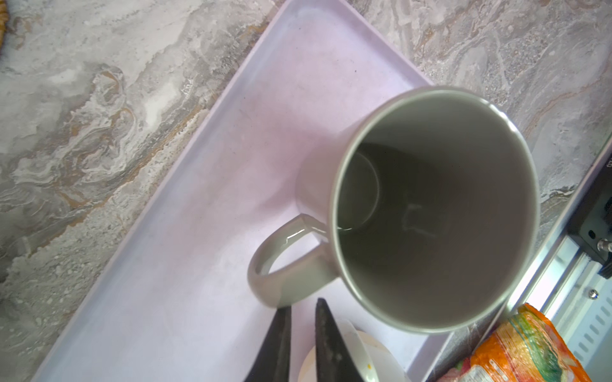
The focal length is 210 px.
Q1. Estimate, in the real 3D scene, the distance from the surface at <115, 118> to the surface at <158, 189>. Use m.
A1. It's about 0.06 m.

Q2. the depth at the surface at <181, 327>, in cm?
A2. It's about 17 cm away.

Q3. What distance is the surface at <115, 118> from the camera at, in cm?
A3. Roughly 16 cm from the viewpoint.

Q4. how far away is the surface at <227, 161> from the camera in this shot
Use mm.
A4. Maybe 170 mm.

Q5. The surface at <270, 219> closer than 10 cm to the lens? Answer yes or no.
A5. No.

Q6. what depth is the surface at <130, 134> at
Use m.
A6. Roughly 0.16 m.

